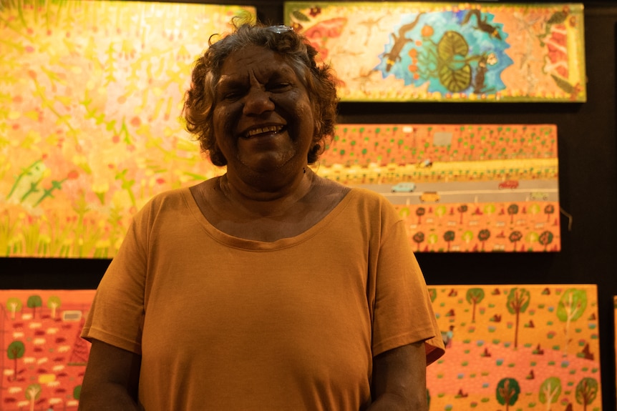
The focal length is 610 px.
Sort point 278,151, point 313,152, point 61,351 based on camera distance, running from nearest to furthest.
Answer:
point 278,151 < point 313,152 < point 61,351

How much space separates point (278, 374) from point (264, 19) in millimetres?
1193

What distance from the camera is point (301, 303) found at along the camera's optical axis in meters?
0.89

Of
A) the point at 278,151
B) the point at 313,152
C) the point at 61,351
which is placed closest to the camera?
the point at 278,151

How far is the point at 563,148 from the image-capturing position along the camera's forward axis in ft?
5.89

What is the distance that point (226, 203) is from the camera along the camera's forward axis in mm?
1027

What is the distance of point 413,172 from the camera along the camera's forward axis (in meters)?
1.72

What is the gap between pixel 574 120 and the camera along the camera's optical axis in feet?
5.91

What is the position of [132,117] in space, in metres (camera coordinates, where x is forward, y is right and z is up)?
(1.69, -0.49, 0.24)

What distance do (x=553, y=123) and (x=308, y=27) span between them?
2.54 feet

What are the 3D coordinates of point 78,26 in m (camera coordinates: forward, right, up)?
(1.71, -0.65, 0.51)

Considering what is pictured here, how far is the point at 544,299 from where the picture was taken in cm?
170

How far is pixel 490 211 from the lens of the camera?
5.60 feet

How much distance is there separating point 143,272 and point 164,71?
0.89 meters

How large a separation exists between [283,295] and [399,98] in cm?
98

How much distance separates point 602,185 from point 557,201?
0.18m

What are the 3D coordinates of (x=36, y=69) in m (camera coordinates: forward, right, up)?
(1.69, -0.75, 0.38)

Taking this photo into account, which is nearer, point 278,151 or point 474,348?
point 278,151

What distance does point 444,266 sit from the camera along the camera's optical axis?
1748 mm

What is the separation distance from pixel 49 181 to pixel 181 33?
552 mm

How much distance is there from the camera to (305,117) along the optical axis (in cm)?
99

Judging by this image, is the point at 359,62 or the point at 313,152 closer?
the point at 313,152
